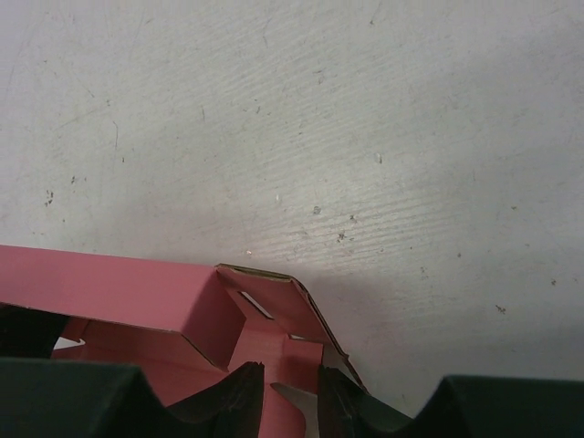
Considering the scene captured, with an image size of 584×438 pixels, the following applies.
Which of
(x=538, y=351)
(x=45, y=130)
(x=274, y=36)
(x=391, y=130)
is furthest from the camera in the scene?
(x=45, y=130)

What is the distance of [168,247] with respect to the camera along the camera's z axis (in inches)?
8.06

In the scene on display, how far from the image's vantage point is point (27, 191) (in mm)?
260

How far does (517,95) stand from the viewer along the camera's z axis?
0.14m

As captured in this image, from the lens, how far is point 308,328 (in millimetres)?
141

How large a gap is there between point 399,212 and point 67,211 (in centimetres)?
21.6

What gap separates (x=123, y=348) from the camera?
0.19m

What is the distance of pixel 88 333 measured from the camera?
0.646 feet

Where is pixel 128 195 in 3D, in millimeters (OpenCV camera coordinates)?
(-100, -14, 220)

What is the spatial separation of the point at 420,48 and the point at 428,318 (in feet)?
0.39

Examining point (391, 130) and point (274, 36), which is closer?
point (391, 130)

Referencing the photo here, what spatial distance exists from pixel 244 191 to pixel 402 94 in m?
0.09

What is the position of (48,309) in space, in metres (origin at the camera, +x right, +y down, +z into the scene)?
(-0.075, 0.028, 0.110)

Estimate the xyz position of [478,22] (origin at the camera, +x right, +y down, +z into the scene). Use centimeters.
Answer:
(8.0, -8.3, 15.1)

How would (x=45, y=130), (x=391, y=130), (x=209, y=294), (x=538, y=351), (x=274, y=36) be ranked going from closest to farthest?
(x=209, y=294) → (x=538, y=351) → (x=391, y=130) → (x=274, y=36) → (x=45, y=130)

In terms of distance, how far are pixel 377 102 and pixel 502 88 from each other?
50 millimetres

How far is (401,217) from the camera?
0.16 meters

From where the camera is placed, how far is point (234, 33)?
200 millimetres

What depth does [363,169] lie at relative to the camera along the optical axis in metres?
0.16

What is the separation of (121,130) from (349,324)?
18.2 cm

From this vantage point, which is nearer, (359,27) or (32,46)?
(359,27)

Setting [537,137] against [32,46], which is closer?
[537,137]
